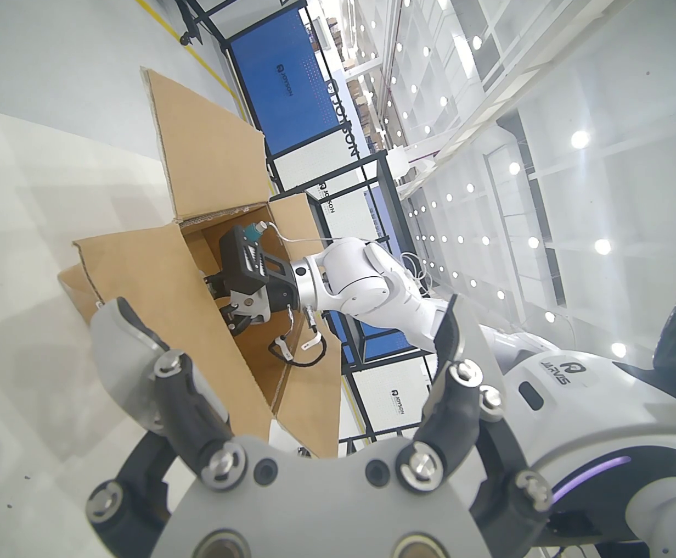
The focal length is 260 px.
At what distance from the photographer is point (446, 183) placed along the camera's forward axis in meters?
6.163

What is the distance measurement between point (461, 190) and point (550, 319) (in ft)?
10.252

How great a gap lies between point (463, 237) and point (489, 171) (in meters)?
1.527

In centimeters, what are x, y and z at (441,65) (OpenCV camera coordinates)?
(183.6, -377.5, 462.8)

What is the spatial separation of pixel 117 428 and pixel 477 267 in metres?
6.736

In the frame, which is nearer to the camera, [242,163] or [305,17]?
[242,163]

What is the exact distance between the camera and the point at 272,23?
298.9cm

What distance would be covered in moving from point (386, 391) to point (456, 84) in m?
5.234

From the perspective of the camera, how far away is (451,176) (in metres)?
5.962

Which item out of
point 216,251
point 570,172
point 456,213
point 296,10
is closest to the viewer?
point 216,251

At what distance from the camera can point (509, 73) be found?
3.842 metres

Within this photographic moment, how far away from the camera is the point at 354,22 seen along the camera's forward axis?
14.878ft

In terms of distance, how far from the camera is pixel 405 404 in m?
3.401

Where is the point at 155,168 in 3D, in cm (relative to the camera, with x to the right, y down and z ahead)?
(-32.8, -19.8, 44.7)

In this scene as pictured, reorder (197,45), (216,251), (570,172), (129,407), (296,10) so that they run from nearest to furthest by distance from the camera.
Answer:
(129,407), (216,251), (197,45), (296,10), (570,172)

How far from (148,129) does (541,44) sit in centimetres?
476.3

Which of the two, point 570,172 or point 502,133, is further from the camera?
point 502,133

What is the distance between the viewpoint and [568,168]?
12.902 feet

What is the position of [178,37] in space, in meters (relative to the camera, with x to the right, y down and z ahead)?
(-1.373, -2.100, 2.094)

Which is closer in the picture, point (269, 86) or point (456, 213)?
point (269, 86)

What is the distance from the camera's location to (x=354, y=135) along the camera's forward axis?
3204 millimetres

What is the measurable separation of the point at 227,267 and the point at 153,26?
267.9 cm

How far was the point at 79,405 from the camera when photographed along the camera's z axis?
21.8 cm
